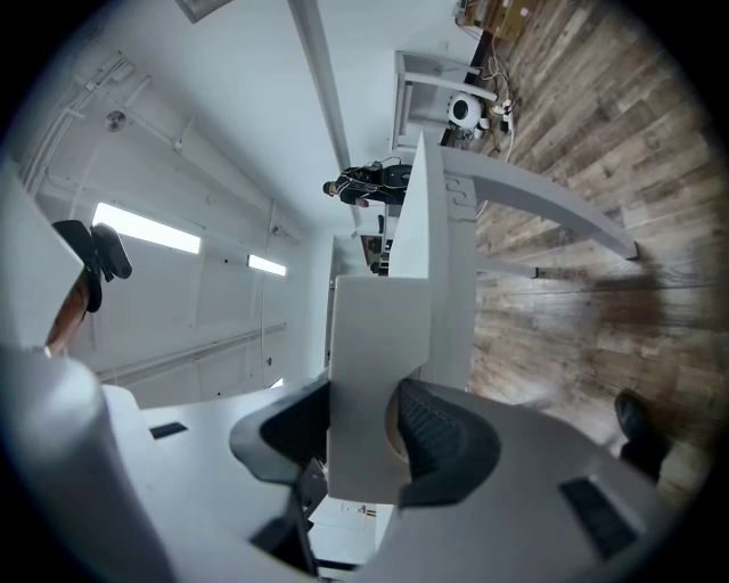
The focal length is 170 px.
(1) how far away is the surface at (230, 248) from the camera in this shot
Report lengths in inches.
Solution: About 96.1 in.
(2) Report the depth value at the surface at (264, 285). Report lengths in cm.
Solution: About 338.1 cm.
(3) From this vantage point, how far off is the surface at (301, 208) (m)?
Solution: About 3.434 m.
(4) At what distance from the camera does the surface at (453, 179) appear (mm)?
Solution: About 182 mm.
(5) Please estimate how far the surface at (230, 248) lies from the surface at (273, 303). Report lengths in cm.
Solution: About 187.2 cm.
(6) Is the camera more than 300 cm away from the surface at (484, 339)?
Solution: No.
